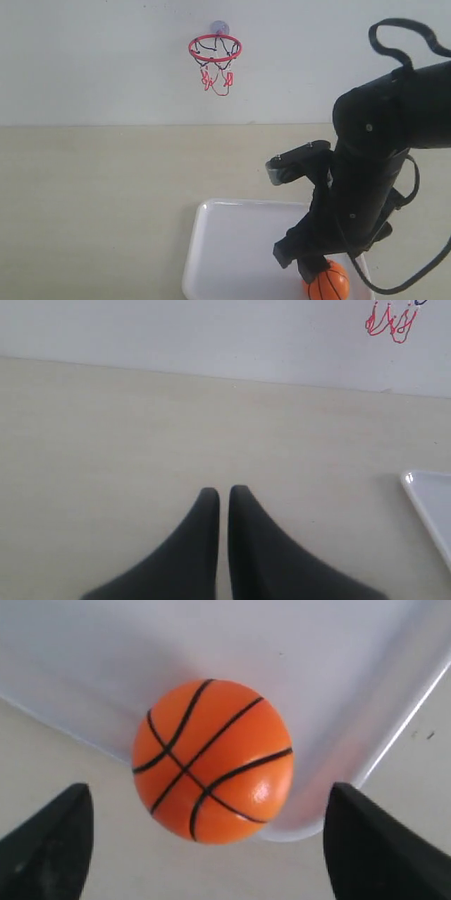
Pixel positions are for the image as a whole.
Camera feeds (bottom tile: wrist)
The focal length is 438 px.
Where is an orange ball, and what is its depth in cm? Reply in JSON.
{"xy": [212, 762], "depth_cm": 13.9}
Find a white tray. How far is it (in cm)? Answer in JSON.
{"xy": [197, 602], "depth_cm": 18.4}
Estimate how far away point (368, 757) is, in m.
0.200
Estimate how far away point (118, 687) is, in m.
0.190
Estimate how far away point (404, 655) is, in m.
0.193
